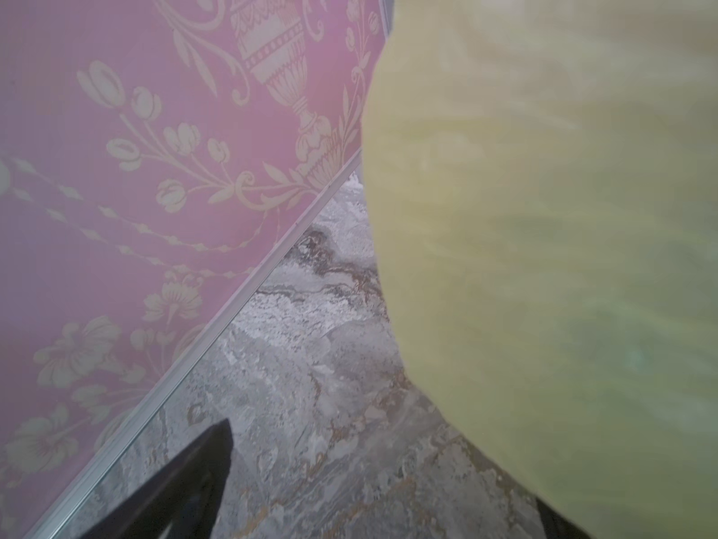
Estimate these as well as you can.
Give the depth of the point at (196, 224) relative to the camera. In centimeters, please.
27.6 cm

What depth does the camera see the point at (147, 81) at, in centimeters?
22.0 cm

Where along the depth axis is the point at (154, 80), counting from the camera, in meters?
0.224 m

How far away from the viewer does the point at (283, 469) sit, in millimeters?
168 mm

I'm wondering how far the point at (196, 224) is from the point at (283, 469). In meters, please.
0.203 m

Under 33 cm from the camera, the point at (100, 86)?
Yes

